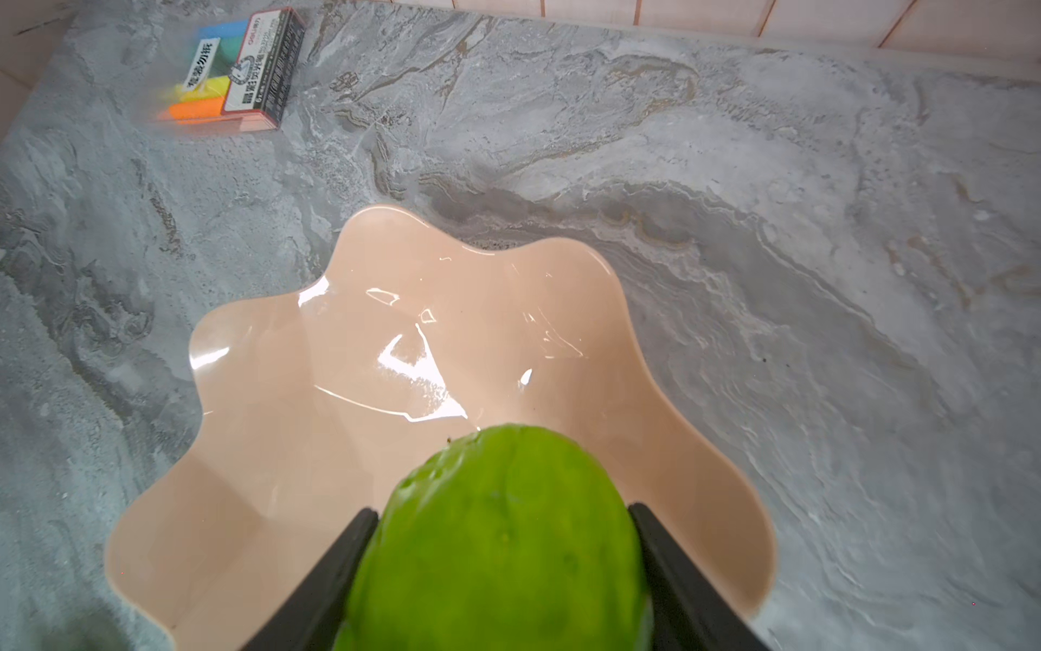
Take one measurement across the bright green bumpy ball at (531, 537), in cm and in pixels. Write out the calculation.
True span ≈ 5.6 cm
Edges: (372, 537), (638, 537)
Span in the image = 638 - 372 = 266 px
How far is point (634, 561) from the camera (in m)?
0.08
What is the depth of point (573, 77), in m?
0.23
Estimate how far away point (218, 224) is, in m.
0.28
